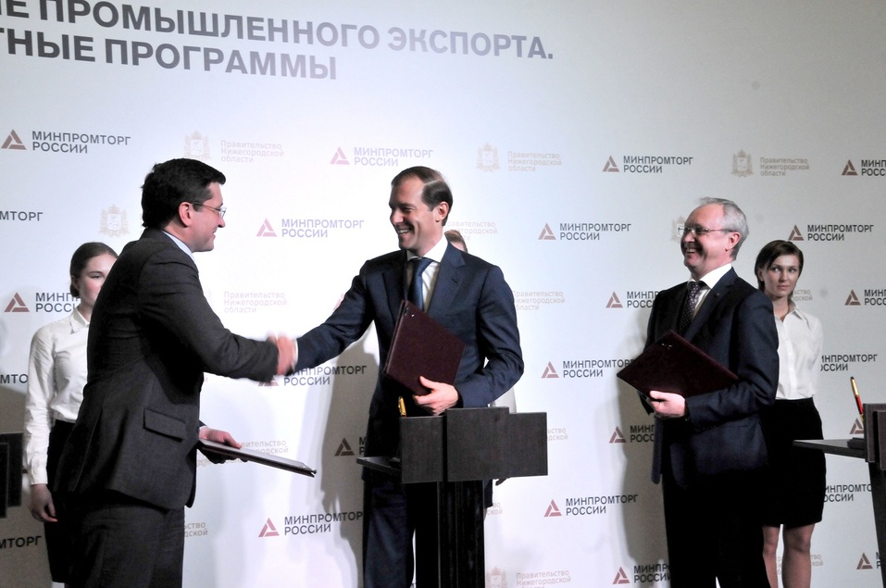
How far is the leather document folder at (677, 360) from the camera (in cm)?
404.0
